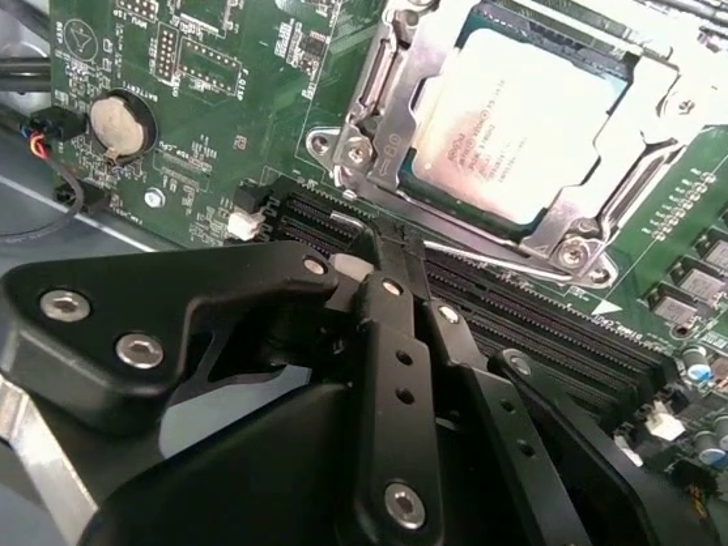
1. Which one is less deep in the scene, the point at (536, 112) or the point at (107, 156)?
The point at (536, 112)
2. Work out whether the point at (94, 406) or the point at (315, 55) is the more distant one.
The point at (315, 55)
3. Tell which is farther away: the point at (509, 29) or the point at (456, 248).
The point at (456, 248)
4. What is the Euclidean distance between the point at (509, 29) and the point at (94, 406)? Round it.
12 cm
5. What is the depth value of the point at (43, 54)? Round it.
19 cm
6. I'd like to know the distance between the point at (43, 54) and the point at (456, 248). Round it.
16 cm
